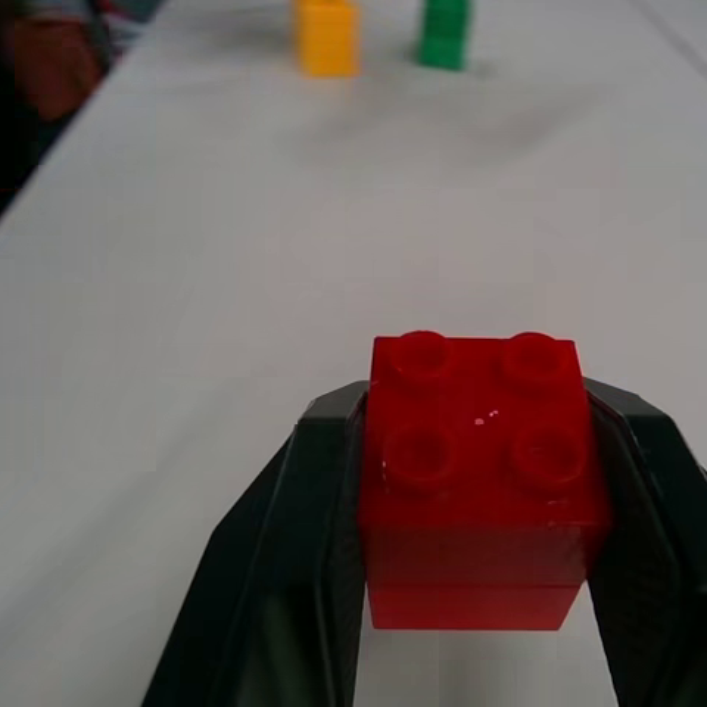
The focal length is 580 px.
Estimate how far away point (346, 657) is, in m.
0.066
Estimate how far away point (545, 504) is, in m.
0.072
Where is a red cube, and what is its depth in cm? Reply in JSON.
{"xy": [475, 470], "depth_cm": 7.5}
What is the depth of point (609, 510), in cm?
7.1
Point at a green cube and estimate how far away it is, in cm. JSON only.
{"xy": [442, 31], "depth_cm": 34.1}
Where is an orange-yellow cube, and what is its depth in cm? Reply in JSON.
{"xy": [329, 34], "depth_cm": 31.0}
